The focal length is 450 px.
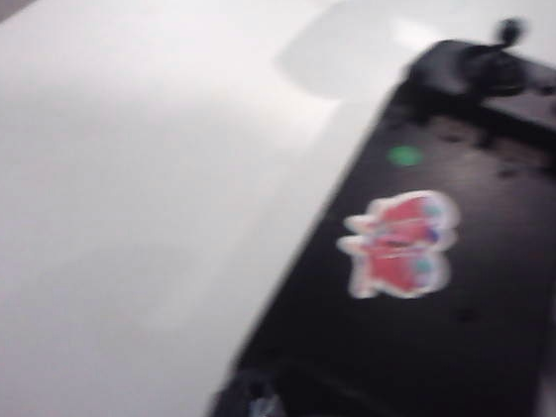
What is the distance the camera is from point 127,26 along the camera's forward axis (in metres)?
0.221

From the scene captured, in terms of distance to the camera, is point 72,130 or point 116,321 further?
point 72,130

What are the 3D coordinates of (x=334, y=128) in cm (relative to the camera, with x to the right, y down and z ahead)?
(2.6, -3.7, 20.6)

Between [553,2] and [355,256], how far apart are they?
0.880 ft

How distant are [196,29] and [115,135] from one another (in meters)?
0.076

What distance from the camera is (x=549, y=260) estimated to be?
14.6 cm

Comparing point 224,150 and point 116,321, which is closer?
point 116,321

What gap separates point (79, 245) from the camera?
16.0cm

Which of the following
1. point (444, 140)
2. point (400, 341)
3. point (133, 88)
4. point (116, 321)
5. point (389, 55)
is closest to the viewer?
point (400, 341)

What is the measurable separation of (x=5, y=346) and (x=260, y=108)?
132mm

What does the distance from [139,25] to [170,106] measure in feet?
0.176

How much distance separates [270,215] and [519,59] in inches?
4.87

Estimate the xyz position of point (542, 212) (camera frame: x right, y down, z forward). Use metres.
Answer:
(0.095, 0.001, 0.157)

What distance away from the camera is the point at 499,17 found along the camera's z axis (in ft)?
0.901

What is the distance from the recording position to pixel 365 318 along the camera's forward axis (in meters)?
0.129

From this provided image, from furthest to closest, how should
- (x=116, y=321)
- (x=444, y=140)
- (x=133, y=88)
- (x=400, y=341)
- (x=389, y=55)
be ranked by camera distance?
(x=389, y=55) > (x=133, y=88) > (x=444, y=140) > (x=116, y=321) > (x=400, y=341)

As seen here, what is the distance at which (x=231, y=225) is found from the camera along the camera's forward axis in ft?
0.564

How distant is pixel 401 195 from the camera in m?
0.157

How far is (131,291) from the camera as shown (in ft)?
0.503

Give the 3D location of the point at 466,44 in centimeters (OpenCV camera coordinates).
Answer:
(8.0, -7.0, 19.2)

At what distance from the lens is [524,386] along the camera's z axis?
122mm

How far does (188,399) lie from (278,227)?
0.068 meters
